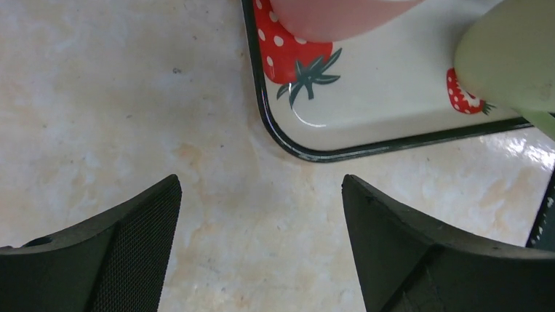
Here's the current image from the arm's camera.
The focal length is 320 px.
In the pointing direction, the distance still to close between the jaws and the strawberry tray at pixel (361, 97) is 9 cm.
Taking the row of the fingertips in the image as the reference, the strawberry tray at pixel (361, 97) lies above it.
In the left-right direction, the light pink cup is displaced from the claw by 3 cm right.
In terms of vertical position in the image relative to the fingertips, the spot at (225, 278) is further down.
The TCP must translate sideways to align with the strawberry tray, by 7 cm right.
